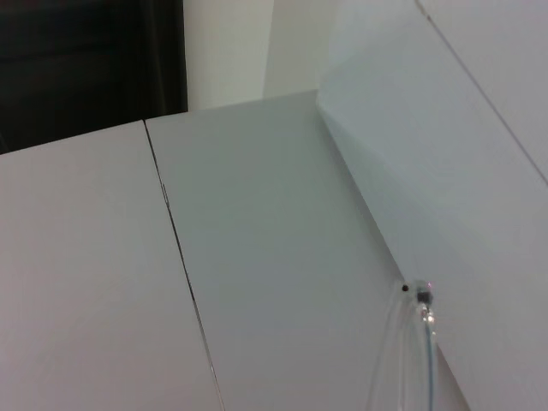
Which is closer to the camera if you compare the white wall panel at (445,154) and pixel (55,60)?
white wall panel at (445,154)
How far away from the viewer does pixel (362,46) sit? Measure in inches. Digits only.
32.0
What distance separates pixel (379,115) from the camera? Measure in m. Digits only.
0.812
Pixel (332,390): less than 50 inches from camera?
yep
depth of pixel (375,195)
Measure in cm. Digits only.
88.6
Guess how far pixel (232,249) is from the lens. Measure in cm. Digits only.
84.8
